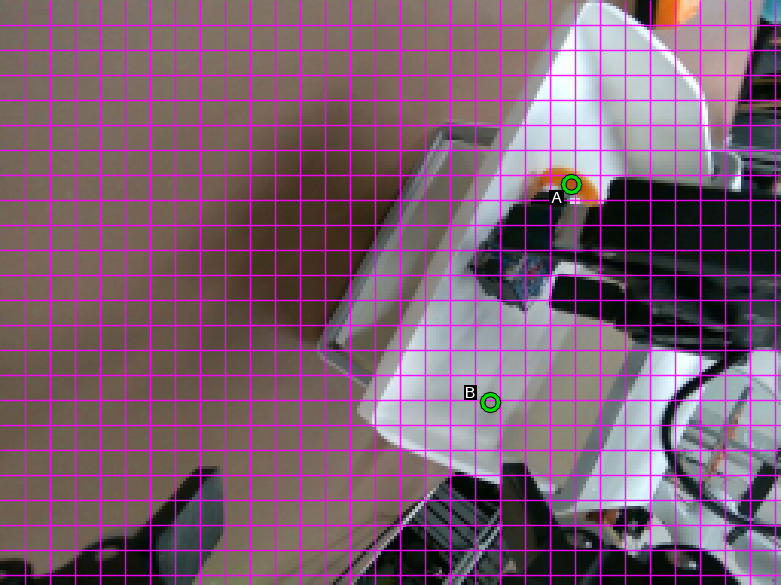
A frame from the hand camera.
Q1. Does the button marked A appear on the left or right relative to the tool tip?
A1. right

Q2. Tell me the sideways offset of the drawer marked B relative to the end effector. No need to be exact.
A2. right by 8 centimetres

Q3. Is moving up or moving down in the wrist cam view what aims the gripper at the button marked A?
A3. up

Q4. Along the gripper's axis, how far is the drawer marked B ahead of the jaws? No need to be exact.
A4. approximately 20 centimetres

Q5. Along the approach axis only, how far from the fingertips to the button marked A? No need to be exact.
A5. approximately 14 centimetres

